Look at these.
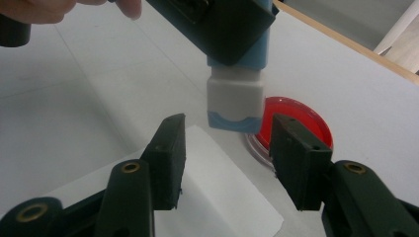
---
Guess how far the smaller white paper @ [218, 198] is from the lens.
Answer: 152 mm
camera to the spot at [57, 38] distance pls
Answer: 243 mm
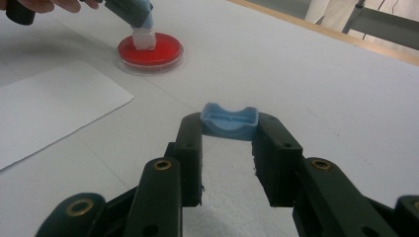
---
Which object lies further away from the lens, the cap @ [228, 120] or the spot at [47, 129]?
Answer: the spot at [47, 129]
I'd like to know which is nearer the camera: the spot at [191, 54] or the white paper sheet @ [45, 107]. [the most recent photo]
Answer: the white paper sheet @ [45, 107]
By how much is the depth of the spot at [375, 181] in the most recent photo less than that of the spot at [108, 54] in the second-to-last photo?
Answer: 68 mm
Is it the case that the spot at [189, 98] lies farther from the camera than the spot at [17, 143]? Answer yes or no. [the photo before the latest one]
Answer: yes
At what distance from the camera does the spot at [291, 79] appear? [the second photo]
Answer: 265 mm
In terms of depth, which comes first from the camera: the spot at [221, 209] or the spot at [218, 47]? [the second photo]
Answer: the spot at [221, 209]
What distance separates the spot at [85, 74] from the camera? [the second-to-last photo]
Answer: 213 mm
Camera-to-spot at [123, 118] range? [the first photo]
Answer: 185 mm
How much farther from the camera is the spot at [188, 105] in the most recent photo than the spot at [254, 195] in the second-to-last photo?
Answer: 60 mm
